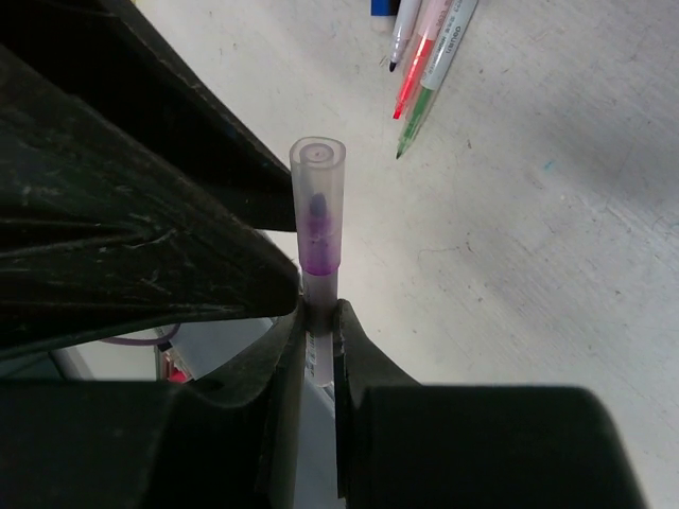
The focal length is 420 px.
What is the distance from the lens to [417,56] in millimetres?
201

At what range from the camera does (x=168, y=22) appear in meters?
0.36

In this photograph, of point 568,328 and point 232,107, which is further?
point 232,107

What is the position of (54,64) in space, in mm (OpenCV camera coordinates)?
(-64, -44, 91)

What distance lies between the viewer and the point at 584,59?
0.16m

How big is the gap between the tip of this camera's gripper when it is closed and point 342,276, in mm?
185

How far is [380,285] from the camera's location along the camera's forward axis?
305mm

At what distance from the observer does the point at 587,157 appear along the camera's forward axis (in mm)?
173

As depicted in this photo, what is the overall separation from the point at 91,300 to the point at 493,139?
18.2cm

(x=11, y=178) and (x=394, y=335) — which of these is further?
(x=394, y=335)

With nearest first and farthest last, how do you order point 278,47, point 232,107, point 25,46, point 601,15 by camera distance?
point 25,46
point 601,15
point 278,47
point 232,107

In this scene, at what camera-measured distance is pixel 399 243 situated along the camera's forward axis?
27.3 centimetres

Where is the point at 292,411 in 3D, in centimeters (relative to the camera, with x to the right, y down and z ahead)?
(-1.2, 3.8, 10.4)

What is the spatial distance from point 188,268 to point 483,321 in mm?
206

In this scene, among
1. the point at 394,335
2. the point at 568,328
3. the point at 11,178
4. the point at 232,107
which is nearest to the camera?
the point at 11,178

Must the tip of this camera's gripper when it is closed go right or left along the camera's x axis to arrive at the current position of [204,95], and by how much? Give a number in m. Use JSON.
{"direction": "left", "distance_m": 0.027}

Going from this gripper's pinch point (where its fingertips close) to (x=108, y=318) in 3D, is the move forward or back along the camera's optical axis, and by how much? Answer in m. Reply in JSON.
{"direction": "back", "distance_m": 0.062}

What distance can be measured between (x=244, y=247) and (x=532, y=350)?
20.3 centimetres

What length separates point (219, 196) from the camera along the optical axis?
115mm

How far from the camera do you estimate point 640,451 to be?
0.03 m

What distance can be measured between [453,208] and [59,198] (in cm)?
19.8

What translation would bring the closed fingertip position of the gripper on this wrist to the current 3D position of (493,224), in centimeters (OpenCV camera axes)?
(8.7, -3.6, 6.8)

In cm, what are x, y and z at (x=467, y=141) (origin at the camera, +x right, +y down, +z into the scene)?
(6.4, -6.0, 20.9)

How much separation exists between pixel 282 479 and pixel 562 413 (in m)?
0.07

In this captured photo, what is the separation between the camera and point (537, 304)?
21.9cm

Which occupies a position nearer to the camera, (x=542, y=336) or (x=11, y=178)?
(x=11, y=178)

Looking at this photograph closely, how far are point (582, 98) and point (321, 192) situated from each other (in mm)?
133
